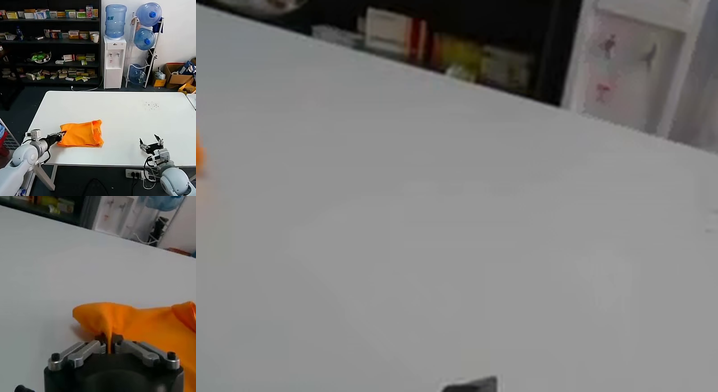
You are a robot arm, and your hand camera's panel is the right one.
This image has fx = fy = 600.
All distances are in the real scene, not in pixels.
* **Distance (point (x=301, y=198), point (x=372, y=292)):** 10 cm.
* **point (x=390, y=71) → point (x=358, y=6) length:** 145 cm.
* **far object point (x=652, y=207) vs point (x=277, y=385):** Point (x=652, y=207).
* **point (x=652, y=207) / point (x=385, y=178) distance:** 21 cm.
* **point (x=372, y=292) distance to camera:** 33 cm.
